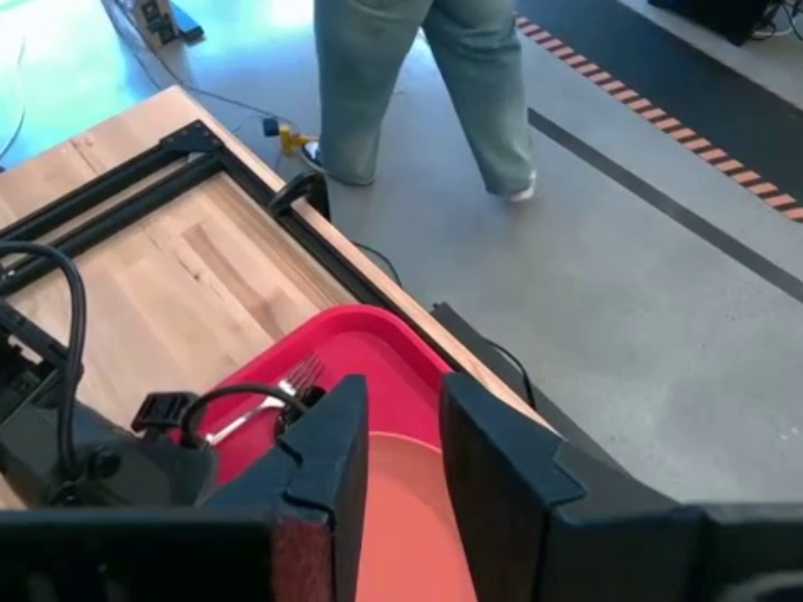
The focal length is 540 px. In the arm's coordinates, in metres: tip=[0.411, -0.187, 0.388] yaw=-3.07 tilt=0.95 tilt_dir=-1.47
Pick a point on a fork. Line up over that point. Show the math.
Fork: pixel (288, 385)
Where the gripper would land: (387, 595)
Offset right in the picture ≈ -0.092 m
Offset up in the picture ≈ 0.181 m
Picture right, in the arm's axes = (cos(yaw), sin(yaw)) = (cos(-3.07), sin(-3.07)) = (-0.997, -0.072)
Picture up, in the arm's axes = (-sin(yaw), cos(yaw)) = (0.072, -0.997)
Move = offset right · picture right + offset up · picture up = -0.092 · (-0.997, -0.072) + 0.181 · (0.072, -0.997) = (0.105, -0.174) m
New position = tip + move = (0.411, -0.187) + (0.105, -0.174) = (0.516, -0.361) m
Distance to move = √(0.105² + (-0.174)²) = 0.203 m
Lined up before moving (within 0.02 m)? 0.203 ≥ 0.02, so no
